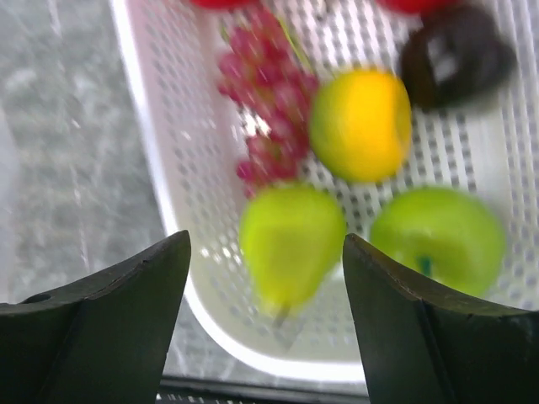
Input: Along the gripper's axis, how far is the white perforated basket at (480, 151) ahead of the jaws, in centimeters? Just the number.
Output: 9.9
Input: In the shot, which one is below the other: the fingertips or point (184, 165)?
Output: The fingertips.
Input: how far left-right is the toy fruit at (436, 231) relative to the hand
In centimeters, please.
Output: right: 9.5
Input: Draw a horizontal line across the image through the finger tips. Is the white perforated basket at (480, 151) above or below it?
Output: Above.
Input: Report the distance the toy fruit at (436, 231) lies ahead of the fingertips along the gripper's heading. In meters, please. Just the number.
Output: 0.024
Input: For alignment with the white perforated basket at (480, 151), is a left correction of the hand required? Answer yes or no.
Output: No.
